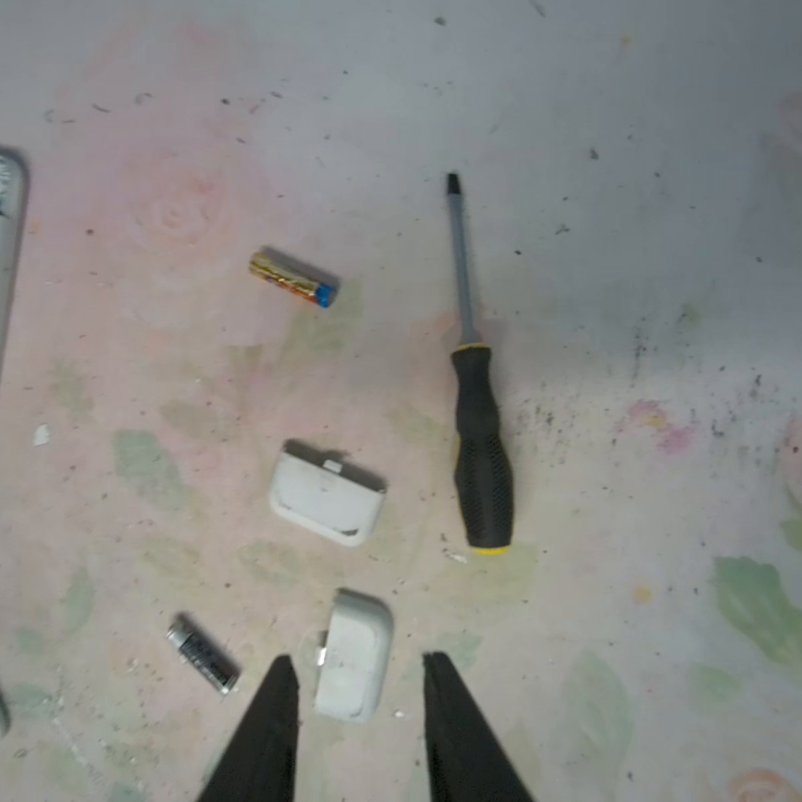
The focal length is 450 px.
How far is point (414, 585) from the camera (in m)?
0.219
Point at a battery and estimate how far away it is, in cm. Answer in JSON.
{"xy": [198, 649], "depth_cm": 23.1}
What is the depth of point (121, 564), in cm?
24.5
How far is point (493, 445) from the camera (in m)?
0.191
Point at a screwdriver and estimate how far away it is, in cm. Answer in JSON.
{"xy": [483, 472], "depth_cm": 18.9}
